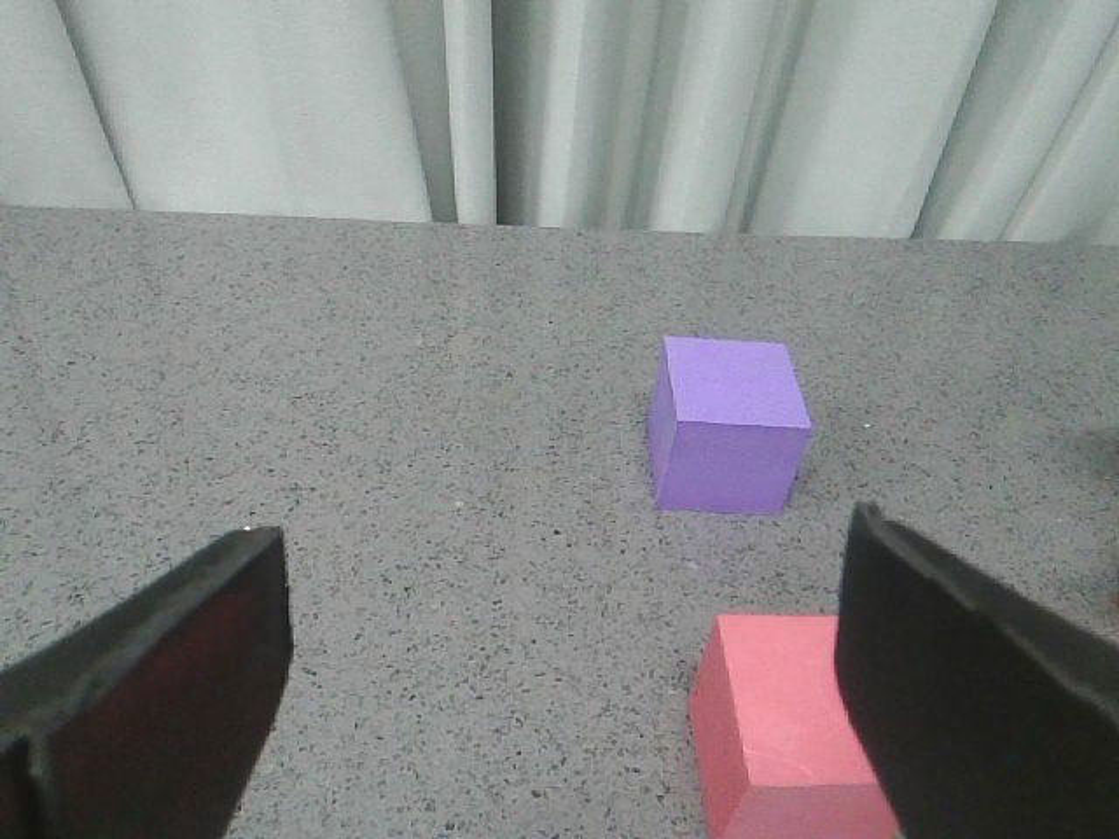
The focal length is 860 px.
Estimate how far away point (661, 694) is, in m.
0.342
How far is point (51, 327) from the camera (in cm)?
48.3
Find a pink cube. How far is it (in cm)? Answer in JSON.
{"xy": [787, 773], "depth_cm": 26.1}
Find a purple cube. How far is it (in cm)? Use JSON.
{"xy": [728, 415], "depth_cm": 38.0}
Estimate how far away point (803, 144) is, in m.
0.603
